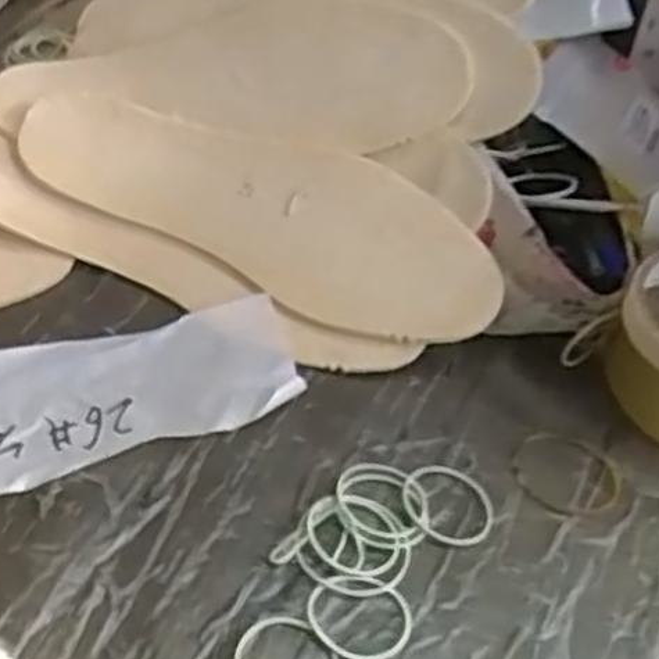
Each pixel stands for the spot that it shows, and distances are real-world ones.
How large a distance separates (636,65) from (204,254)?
0.982ft

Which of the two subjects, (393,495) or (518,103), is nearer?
(393,495)

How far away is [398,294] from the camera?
52.7cm

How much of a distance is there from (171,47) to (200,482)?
27.7cm

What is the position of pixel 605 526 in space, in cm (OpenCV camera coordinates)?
(12.3, 8.9, 47.4)

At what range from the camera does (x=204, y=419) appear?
1.564 ft

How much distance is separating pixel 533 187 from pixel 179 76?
0.214 metres

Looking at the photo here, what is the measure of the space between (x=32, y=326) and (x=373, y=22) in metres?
0.255

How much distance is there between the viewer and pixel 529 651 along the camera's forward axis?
42.8 centimetres

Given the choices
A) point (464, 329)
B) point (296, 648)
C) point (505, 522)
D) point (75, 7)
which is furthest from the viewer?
point (75, 7)

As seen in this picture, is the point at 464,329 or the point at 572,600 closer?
the point at 572,600

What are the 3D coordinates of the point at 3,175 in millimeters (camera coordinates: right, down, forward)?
(-184, -87, 539)

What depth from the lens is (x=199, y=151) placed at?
55.7 centimetres

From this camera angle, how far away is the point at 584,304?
0.512 m

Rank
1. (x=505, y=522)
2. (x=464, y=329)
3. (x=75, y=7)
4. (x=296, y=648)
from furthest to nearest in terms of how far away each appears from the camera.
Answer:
(x=75, y=7) > (x=464, y=329) > (x=505, y=522) > (x=296, y=648)

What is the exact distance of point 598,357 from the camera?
0.547 meters

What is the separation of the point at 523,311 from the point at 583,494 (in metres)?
0.100

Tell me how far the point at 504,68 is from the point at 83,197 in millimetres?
241

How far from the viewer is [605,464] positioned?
0.497m

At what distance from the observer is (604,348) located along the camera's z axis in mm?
547

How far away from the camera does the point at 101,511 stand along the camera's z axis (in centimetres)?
44.4

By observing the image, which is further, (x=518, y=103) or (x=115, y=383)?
(x=518, y=103)

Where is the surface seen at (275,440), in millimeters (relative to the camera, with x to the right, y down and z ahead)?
(-27, 54, 484)
